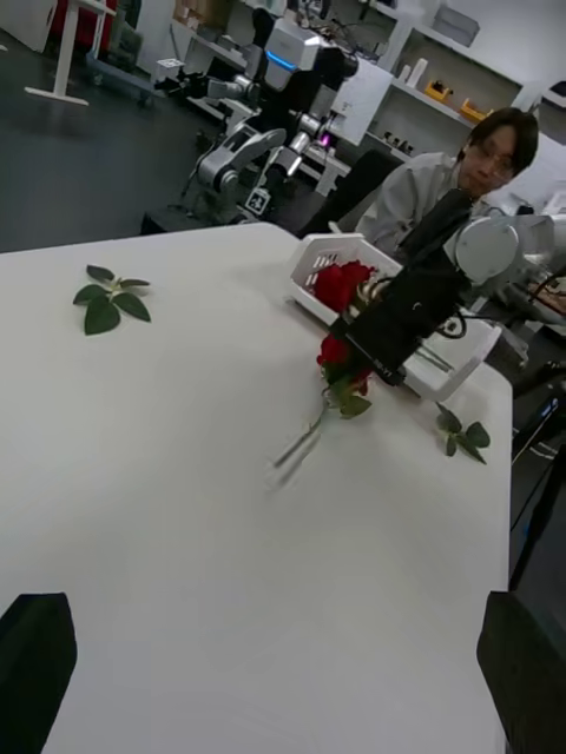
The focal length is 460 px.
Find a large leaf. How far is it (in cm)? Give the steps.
Pixel: (132, 304)
Edges: (117, 295), (150, 316)
Span in the image = √((150 − 117)² + (316 − 295)²) = 39 px
Real span ≈ 5.0 cm
Depth = focal length × real span / span in the image = 460 × 5.0 / 39 = 59.0 cm
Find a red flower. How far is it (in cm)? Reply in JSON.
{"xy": [335, 286], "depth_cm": 82.6}
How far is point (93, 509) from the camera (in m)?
0.369
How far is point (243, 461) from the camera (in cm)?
48.7
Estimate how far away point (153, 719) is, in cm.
28.0
